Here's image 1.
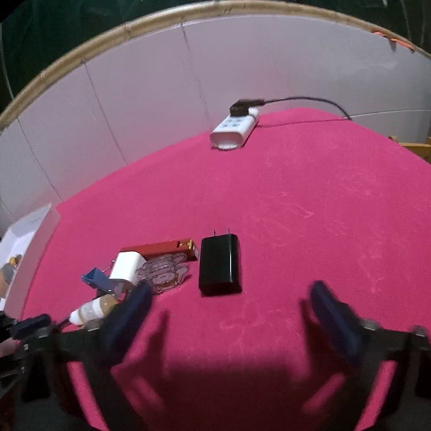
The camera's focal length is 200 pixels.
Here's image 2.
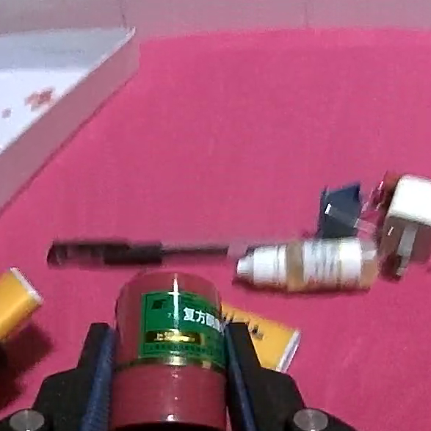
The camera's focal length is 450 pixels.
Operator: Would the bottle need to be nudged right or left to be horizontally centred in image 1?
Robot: right
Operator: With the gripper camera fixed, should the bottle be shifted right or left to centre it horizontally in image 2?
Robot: left
